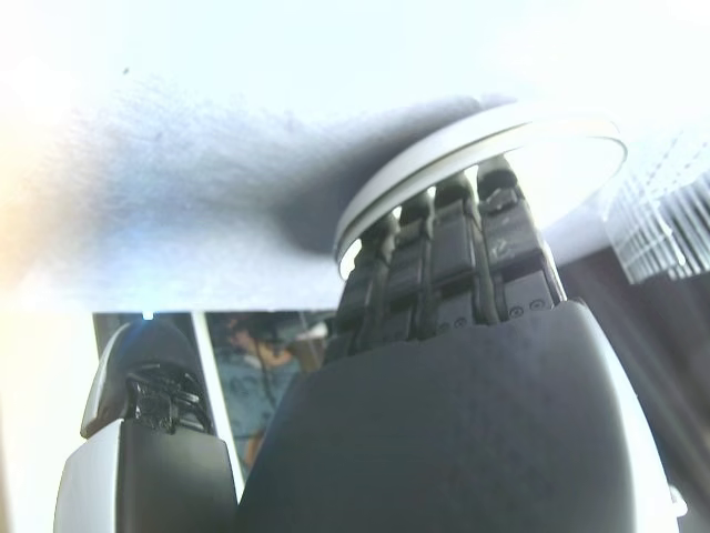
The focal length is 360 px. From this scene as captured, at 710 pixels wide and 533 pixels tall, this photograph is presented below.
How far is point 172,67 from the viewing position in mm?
112

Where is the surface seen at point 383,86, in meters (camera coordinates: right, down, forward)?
(0.001, -0.083, 0.153)

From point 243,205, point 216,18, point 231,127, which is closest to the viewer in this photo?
point 216,18

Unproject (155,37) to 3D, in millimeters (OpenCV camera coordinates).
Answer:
(-63, -70, 102)

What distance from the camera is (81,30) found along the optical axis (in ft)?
0.302

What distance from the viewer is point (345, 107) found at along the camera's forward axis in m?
0.157

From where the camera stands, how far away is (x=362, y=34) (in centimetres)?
12.7

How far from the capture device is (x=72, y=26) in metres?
0.090

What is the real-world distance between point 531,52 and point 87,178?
7.71 inches

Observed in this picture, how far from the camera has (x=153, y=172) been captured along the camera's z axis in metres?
0.150

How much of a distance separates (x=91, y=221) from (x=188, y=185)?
1.80 inches

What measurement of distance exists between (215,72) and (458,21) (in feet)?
0.295

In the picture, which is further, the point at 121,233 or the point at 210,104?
the point at 121,233

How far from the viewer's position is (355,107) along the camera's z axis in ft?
0.521

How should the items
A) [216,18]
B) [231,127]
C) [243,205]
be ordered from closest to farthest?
[216,18] < [231,127] < [243,205]

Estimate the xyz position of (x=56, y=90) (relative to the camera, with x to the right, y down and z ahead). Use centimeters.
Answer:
(-9.4, -5.6, 10.4)

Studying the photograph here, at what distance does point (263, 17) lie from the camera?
0.355 ft

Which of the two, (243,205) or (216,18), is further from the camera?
(243,205)

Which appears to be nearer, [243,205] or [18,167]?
[18,167]

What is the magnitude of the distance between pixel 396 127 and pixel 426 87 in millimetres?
24

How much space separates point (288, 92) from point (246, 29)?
0.030 meters

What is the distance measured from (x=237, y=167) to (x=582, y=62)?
0.595ft

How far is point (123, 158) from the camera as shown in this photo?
0.448ft
